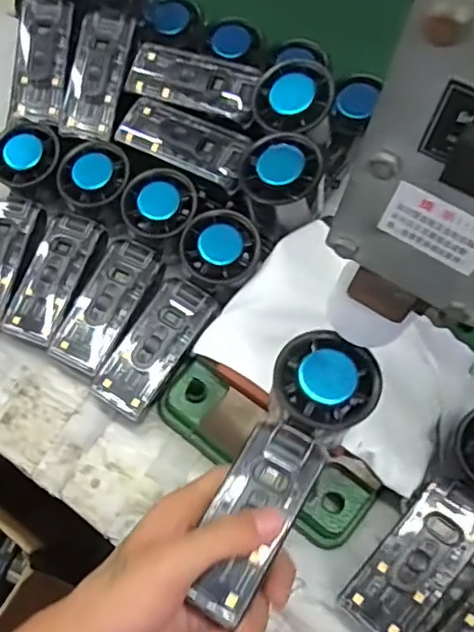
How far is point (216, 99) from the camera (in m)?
0.423
